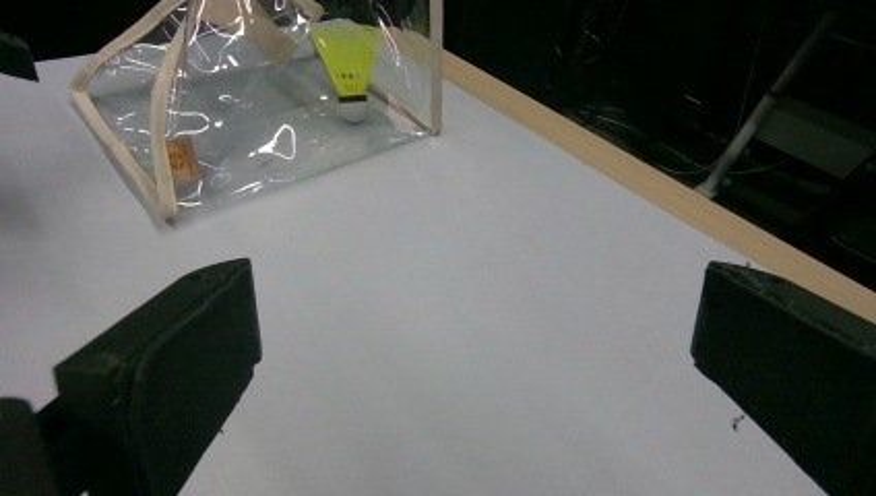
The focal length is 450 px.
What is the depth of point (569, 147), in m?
0.489
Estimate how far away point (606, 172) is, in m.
0.462
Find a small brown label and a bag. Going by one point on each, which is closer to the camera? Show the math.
Small brown label: at (180, 149), depth ~ 31.4 cm
Bag: at (244, 94), depth ~ 43.8 cm
Comparison: 31.4 < 43.8
Closer to the camera: small brown label
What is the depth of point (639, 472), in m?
0.226
